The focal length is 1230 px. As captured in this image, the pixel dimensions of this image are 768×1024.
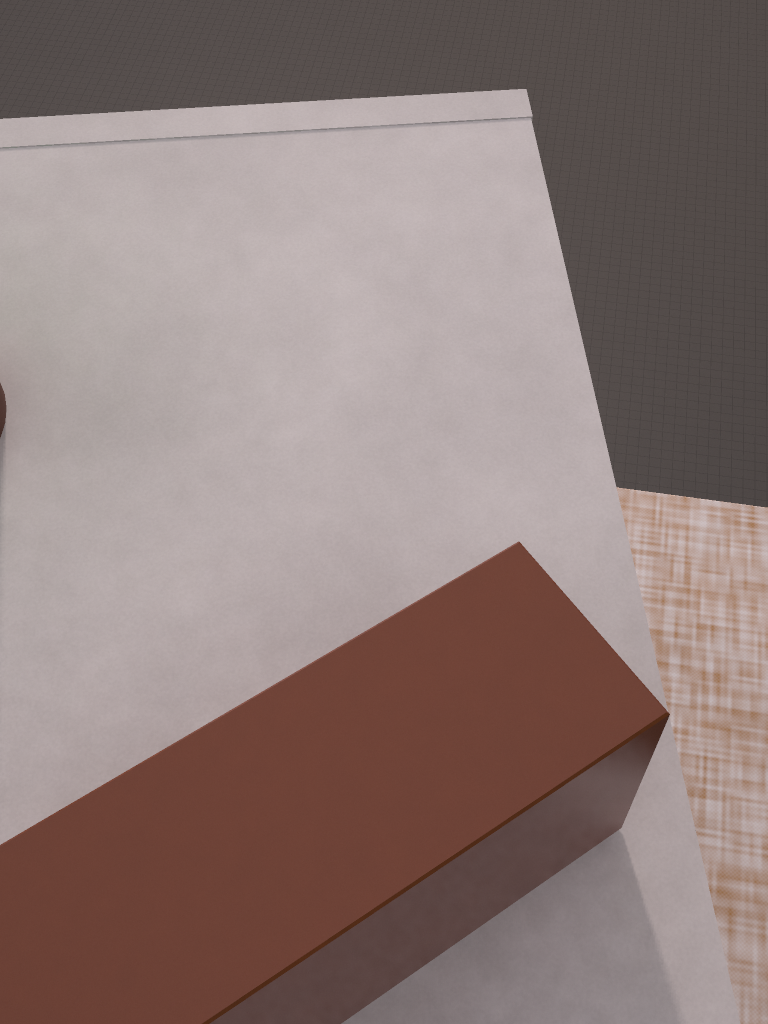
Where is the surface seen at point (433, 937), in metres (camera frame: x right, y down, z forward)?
(0.009, 0.076, 0.220)

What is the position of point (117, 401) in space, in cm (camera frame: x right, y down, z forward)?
(-6.8, -2.8, 31.2)

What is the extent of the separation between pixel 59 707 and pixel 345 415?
0.10m

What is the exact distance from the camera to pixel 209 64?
6.538 ft

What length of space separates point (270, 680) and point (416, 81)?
1.85 meters

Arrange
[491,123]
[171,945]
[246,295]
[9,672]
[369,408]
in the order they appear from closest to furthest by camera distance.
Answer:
1. [171,945]
2. [9,672]
3. [369,408]
4. [246,295]
5. [491,123]

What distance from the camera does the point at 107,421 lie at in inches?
12.13

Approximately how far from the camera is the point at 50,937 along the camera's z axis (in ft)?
0.60

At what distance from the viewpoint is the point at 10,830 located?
0.25 m

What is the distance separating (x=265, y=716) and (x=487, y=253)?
0.592 ft

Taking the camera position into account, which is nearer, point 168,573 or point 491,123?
point 168,573

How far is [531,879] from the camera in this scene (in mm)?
232

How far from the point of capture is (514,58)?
2.00 meters

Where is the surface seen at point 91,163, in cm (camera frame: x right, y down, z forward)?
(-8.7, -10.3, 36.4)

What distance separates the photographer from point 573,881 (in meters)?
0.24

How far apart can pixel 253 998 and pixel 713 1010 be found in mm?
96

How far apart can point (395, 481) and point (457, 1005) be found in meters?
0.12

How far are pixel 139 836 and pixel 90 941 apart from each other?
0.056 ft

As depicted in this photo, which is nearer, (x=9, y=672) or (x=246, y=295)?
(x=9, y=672)

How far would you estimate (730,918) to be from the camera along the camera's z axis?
58.5 centimetres

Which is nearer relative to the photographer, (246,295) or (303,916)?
(303,916)

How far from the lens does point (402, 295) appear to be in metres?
0.33

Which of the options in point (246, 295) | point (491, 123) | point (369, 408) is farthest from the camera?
point (491, 123)
